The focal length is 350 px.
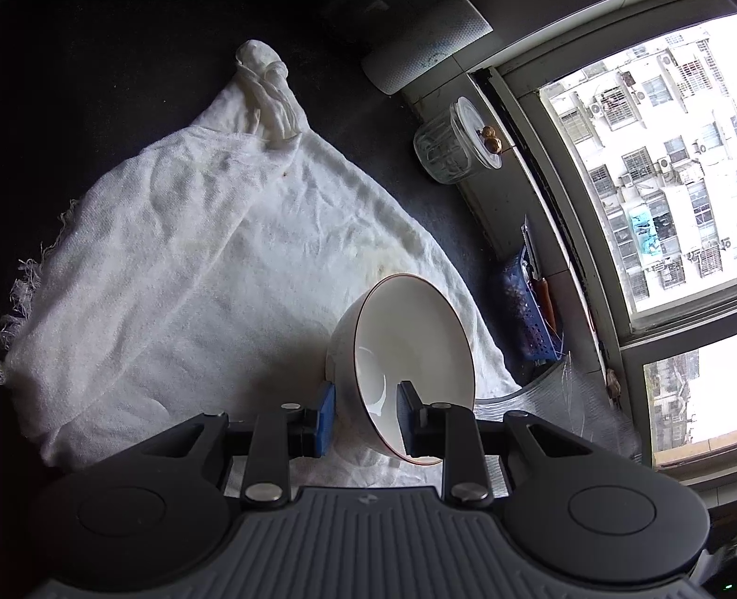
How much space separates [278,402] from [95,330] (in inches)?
4.37

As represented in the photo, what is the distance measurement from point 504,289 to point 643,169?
36.2 cm

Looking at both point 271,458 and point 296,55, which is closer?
point 271,458

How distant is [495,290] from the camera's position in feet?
1.489

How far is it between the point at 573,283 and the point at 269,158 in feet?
1.546

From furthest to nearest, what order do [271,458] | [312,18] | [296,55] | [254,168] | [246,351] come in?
[312,18]
[296,55]
[254,168]
[246,351]
[271,458]

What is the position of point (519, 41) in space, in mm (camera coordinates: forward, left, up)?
(352, -209, 358)

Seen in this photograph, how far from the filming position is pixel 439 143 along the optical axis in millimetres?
394

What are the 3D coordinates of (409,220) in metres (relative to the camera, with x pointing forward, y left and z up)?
(0.333, -0.039, 0.077)

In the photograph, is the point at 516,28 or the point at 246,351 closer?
the point at 246,351

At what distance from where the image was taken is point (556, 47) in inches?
15.30

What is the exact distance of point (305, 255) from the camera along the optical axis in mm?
242

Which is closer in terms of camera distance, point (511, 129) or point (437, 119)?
point (437, 119)

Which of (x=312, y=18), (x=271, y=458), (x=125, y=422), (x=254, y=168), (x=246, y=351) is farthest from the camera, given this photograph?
(x=312, y=18)

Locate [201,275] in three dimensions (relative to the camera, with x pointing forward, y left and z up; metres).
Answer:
(0.177, 0.092, 0.014)

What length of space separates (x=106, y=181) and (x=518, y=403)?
467 mm

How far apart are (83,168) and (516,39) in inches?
19.94

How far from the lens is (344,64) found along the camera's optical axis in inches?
14.82

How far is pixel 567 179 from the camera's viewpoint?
1.625ft

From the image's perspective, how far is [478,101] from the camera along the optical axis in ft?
1.406

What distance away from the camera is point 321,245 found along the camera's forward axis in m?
0.255

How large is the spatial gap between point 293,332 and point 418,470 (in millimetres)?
152

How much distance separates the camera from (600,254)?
0.519 metres
